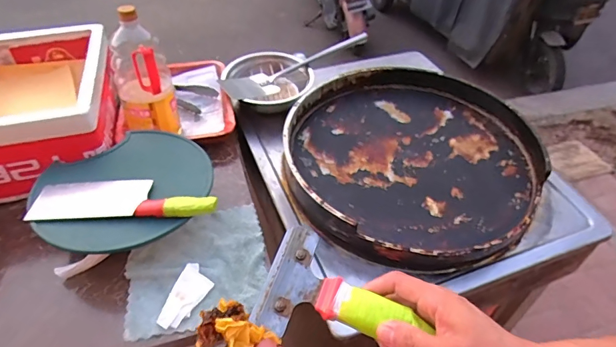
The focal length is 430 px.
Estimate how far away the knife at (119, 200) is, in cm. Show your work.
Edge pixels: (32, 204), (218, 199)
Physical span across the view ≈ 31.2 cm
Apparent span = √((218 − 32)² + (204 − 199)²) = 186 px
Distance = focal length × physical span / apparent span = 430 × 31.2 / 186 = 72.1 cm
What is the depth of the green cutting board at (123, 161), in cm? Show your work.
Edge pixels: (32, 229), (210, 158)
Physical span across the view ≈ 34.0 cm
Apparent span = √((210 − 32)² + (229 − 158)²) = 192 px
Distance = focal length × physical span / apparent span = 430 × 34.0 / 192 = 76.1 cm
